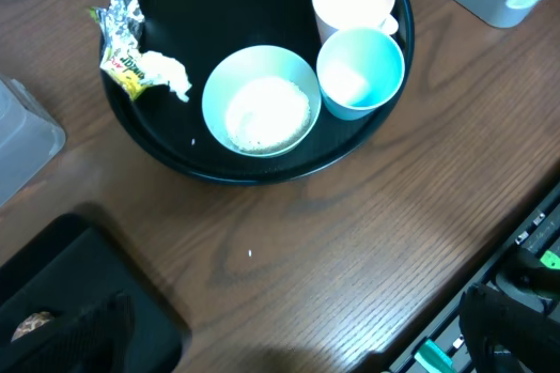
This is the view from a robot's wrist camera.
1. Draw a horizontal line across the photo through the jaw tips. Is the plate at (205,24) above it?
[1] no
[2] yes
2
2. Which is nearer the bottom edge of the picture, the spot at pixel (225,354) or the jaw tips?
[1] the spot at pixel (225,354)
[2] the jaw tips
1
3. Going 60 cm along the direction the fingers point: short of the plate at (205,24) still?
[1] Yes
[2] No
2
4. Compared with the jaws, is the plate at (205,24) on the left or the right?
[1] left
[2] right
1
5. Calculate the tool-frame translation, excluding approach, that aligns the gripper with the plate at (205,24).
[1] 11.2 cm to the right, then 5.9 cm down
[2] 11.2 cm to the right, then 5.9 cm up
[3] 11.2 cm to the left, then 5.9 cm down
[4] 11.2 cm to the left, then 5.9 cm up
4
